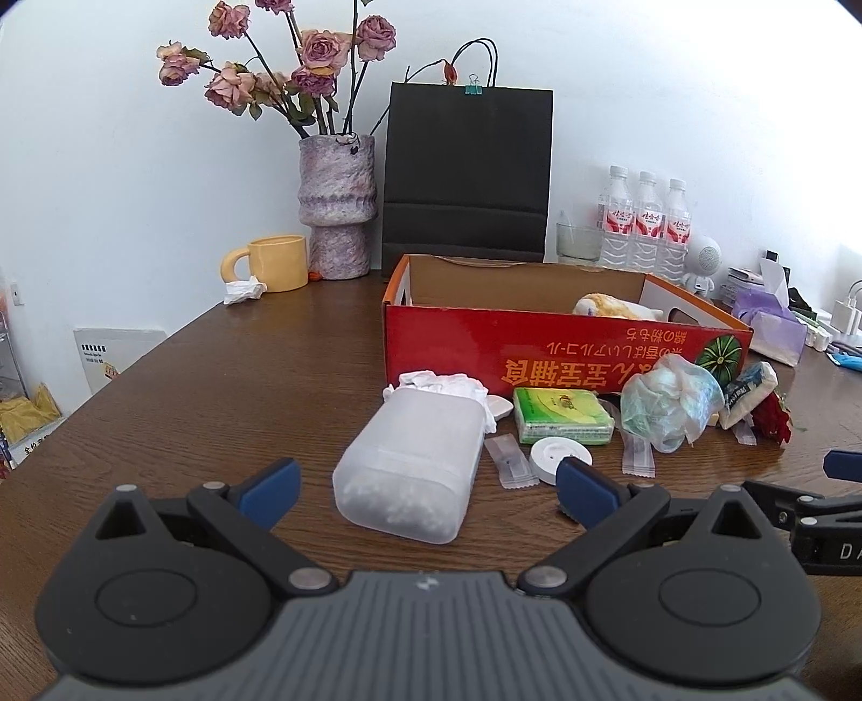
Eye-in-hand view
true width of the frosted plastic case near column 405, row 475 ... 0.064 m
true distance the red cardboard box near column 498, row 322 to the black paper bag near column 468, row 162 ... 0.391 m
